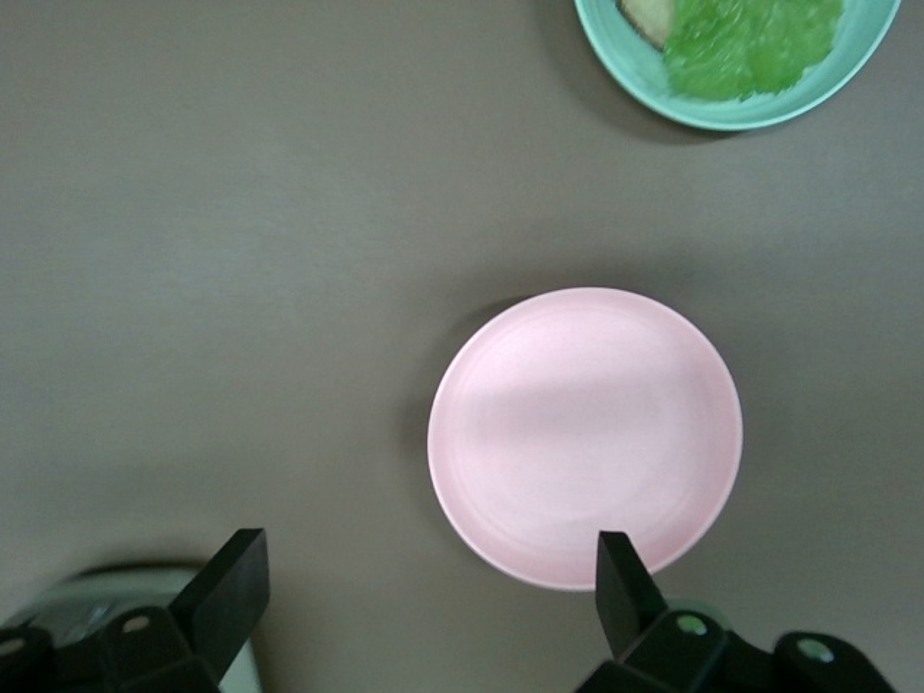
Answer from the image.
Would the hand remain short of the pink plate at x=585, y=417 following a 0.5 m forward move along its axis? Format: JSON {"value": false}
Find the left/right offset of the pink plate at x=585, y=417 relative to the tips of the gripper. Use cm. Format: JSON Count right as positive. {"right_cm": 9.0}
